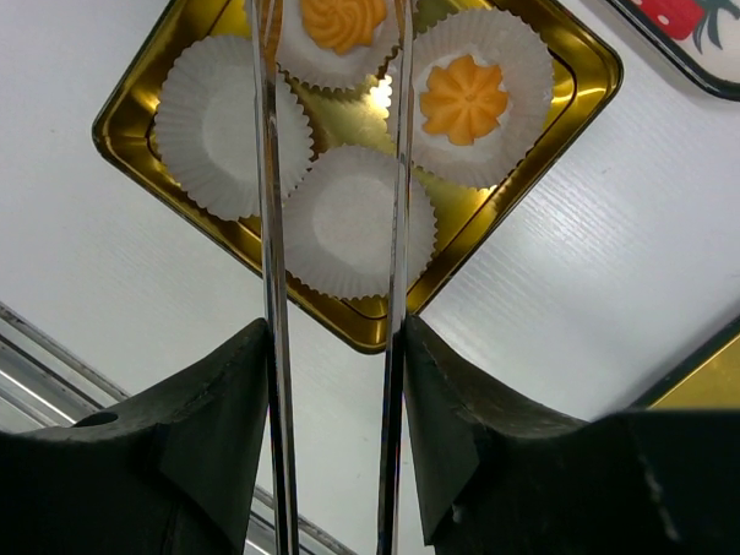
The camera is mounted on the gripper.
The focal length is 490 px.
Question: Compared with the right side of the image, does the left side show more or less of the tray at (206, 6)?
Answer: More.

Question: Swiping the white paper cup at (206, 129) away from the gripper: left or right, from the camera's view?
Answer: Left.

Question: To turn away from the white paper cup at (206, 129), should the wrist camera pan left or right?
Answer: Right.

